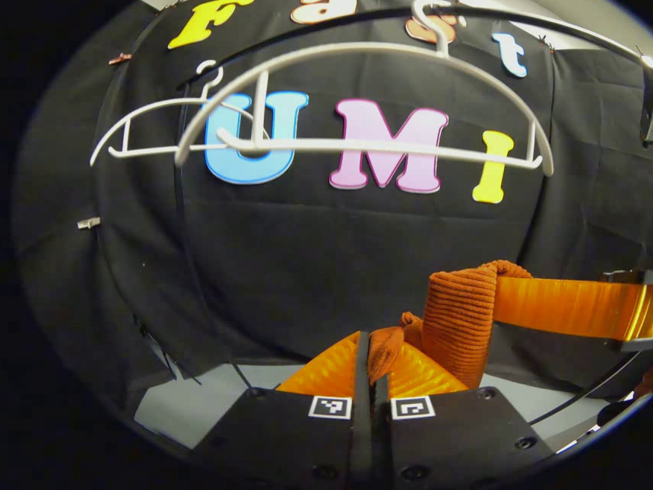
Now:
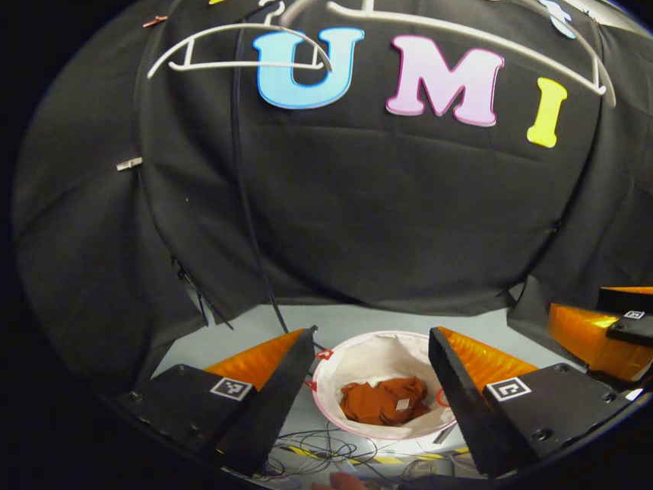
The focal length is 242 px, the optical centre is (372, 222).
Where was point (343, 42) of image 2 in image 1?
[288, 110]
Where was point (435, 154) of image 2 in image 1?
[379, 225]
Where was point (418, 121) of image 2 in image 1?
[361, 193]
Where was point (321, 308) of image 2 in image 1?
[284, 367]
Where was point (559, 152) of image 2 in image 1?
[506, 206]
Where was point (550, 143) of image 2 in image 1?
[497, 199]
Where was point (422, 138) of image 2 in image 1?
[365, 211]
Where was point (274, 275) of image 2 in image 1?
[234, 338]
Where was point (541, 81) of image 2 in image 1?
[487, 134]
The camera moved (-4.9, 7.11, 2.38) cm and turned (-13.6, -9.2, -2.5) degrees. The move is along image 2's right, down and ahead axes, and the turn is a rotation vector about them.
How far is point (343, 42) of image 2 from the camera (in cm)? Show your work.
Match in image 1: (288, 110)
Lens distortion: too large to triangulate
Estimated depth ~ 51.0 cm
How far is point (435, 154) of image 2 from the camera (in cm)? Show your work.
Match in image 1: (379, 225)
Lens distortion: too large to triangulate
Estimated depth ~ 66.7 cm
